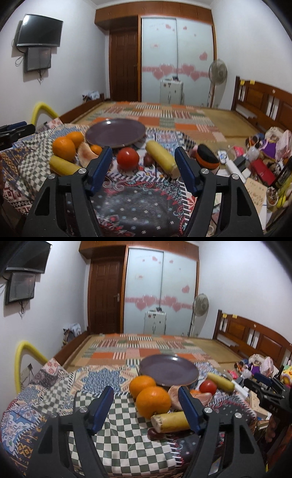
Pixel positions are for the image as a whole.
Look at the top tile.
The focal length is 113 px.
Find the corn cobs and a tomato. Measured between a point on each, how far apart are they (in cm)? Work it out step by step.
Corn cobs: pixel (161, 158), depth ≈ 22.3 cm
Tomato: pixel (127, 158), depth ≈ 21.3 cm
Gap in the image plane ≈ 6.9 cm
Depth gap = 22.3 - 21.3 = 1.0 cm
Straight-line distance = √(gap in the image plane² + depth gap²) = √(6.9² + 1.0²) = 7.0 cm
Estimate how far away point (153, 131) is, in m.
0.390
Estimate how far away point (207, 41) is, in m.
1.538
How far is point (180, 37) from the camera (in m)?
1.635
